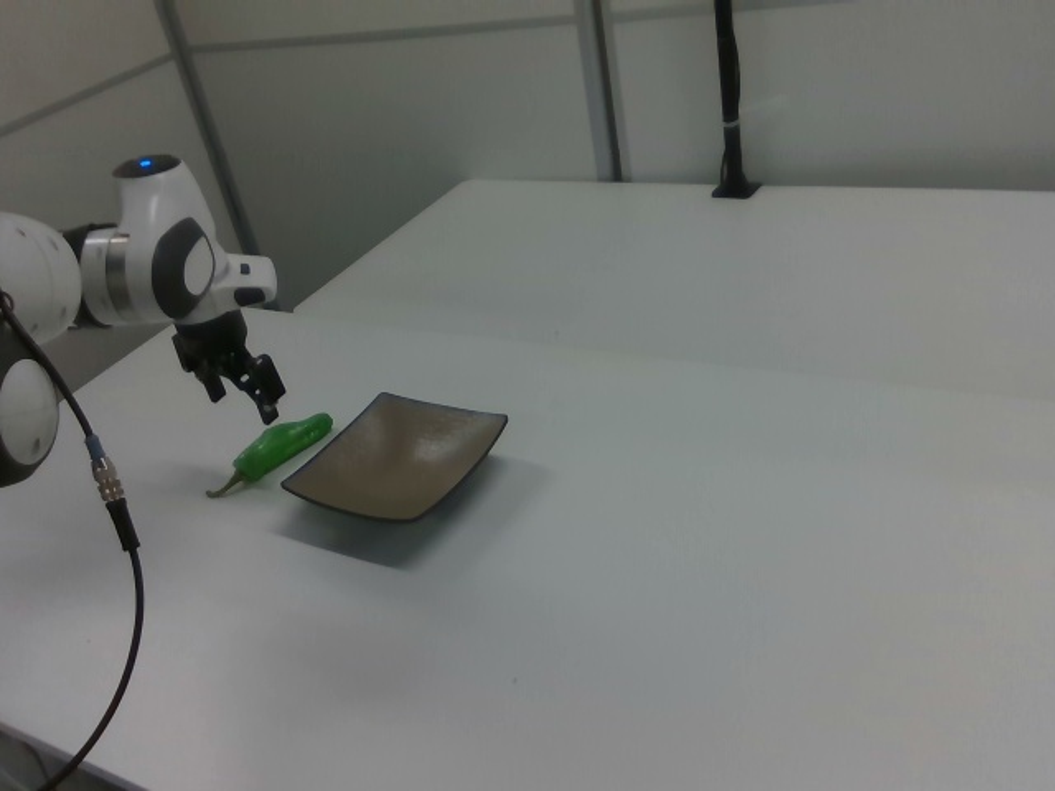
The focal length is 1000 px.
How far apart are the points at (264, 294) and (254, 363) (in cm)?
8.9
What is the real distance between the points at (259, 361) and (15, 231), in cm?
44.1
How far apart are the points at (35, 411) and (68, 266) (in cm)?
18.8
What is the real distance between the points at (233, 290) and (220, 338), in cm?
6.7
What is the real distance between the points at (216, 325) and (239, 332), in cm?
3.6
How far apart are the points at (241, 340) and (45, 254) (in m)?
0.419
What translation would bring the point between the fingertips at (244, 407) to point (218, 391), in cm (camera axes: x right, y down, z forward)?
-3.7, -2.1, 1.3
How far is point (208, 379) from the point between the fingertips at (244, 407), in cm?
5.7
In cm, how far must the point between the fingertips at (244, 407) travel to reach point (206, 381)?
5.7
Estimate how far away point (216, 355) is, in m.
1.162
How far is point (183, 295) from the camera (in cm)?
100.2
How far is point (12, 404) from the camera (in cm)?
62.1
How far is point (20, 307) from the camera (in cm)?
72.7
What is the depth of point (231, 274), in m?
1.124
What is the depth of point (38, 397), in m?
0.641
